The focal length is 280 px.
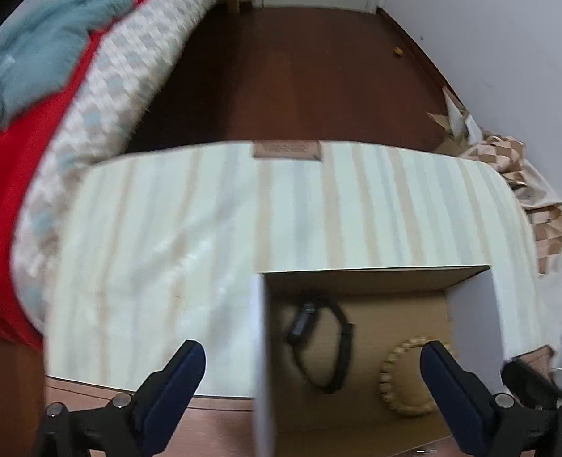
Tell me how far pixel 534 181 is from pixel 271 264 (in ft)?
2.608

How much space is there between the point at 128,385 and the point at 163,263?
0.116 meters

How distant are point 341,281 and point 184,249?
0.141 m

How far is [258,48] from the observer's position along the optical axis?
3.941ft

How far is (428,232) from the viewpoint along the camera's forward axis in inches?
9.71

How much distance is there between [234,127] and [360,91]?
549mm

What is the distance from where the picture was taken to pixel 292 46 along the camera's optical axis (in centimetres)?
121.1

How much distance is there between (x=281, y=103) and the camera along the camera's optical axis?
97.8cm

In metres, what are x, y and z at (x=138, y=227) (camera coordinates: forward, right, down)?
(0.248, -0.142, -0.005)

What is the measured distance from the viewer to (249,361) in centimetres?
19.6

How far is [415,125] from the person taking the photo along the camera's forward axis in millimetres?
951

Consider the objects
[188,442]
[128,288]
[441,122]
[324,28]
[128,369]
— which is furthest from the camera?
[324,28]

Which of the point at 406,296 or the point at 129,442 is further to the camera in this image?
the point at 406,296

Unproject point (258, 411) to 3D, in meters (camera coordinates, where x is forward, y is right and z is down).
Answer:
(0.123, -0.015, 0.097)

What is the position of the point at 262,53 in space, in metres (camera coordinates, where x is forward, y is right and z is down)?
(1.169, -0.117, -0.877)

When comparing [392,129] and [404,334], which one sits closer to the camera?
[404,334]

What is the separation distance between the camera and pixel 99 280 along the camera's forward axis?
0.736ft

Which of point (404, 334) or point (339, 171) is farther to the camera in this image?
point (339, 171)

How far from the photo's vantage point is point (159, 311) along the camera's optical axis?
213mm

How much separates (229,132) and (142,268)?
0.774m

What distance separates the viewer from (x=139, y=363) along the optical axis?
0.629 feet

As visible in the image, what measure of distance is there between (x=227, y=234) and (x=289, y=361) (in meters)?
0.122

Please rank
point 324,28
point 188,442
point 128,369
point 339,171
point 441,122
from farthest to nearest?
point 324,28 → point 441,122 → point 339,171 → point 128,369 → point 188,442
